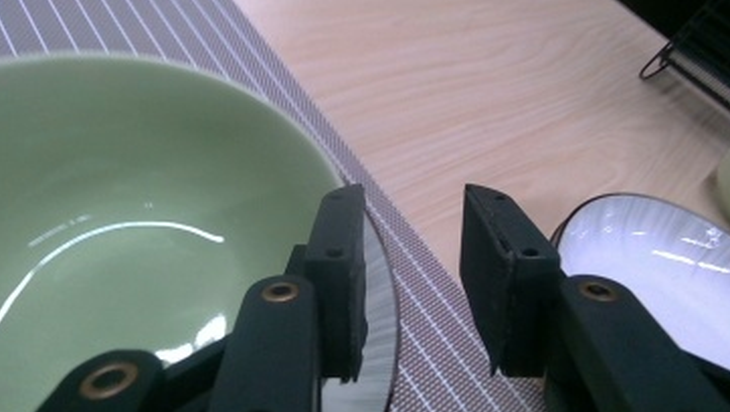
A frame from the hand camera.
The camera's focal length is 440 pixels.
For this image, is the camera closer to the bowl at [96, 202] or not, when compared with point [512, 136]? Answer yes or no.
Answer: yes
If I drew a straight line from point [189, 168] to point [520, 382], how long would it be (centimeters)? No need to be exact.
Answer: approx. 17 centimeters
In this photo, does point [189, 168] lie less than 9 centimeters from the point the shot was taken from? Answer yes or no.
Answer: no
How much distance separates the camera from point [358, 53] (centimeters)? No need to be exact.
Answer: approx. 30 centimeters
